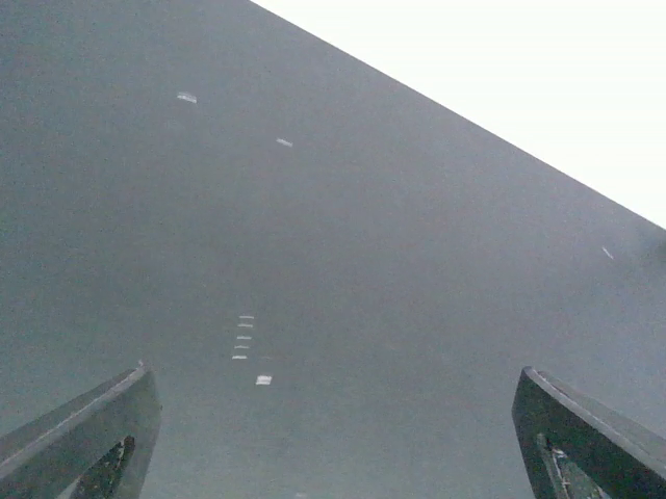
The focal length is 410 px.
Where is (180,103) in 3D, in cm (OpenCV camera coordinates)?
(-12.1, -11.8, 32.2)

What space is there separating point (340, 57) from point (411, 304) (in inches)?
11.95

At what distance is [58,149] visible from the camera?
0.839 ft

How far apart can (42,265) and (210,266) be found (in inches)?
3.64

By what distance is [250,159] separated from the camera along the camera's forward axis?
33.0 cm

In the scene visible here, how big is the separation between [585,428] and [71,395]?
222 millimetres

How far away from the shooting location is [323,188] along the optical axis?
0.356 m

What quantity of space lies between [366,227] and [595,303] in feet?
1.103

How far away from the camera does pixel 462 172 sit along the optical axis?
486 millimetres

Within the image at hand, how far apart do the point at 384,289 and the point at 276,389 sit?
0.413ft

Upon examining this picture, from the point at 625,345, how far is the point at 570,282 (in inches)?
3.93

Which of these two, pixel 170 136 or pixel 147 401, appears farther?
pixel 170 136

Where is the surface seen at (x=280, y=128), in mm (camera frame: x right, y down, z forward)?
(-48, -111, 365)

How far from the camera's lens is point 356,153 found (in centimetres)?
40.2

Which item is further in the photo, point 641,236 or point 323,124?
point 641,236

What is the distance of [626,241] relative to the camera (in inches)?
25.25

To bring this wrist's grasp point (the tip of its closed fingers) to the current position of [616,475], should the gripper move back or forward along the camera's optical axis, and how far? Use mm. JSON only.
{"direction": "back", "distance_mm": 34}

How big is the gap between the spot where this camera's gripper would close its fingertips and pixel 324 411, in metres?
0.181

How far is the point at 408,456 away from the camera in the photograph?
27.6cm

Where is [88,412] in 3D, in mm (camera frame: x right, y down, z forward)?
(-42, 28, 70)

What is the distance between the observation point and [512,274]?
0.438 metres

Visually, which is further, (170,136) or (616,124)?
(616,124)

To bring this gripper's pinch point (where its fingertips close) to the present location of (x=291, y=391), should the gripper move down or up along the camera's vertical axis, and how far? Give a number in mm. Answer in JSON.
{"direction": "down", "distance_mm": 55}

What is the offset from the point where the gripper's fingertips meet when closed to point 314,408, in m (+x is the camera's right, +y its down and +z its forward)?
(-0.013, 0.066, 0.164)

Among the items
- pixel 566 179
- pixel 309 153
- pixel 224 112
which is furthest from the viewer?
pixel 566 179

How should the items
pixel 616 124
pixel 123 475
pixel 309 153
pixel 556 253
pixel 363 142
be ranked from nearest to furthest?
pixel 123 475 → pixel 309 153 → pixel 363 142 → pixel 556 253 → pixel 616 124

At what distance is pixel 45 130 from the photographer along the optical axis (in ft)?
0.844
